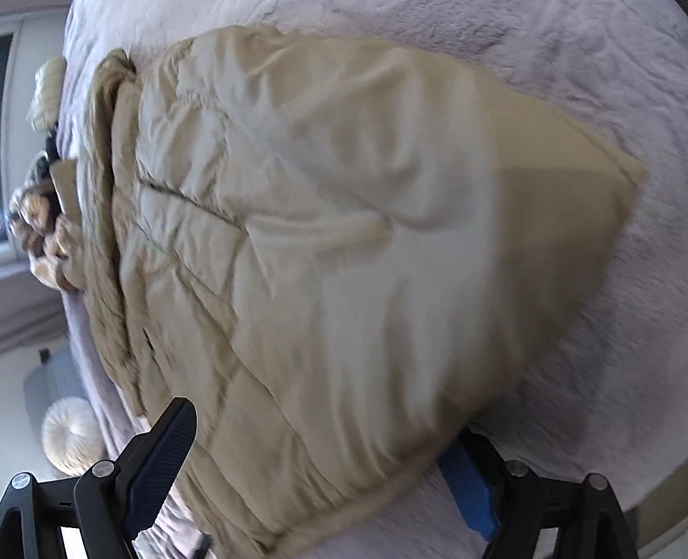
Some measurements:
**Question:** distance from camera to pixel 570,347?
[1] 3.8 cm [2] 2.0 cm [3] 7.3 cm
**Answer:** 3

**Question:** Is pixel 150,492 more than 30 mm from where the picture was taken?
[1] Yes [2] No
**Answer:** 1

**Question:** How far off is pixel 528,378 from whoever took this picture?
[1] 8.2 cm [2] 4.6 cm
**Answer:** 1

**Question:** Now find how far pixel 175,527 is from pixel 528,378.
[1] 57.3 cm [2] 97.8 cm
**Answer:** 2

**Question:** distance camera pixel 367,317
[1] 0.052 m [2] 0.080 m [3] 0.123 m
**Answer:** 2

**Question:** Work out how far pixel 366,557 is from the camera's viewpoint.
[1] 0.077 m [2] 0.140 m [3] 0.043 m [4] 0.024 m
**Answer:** 2

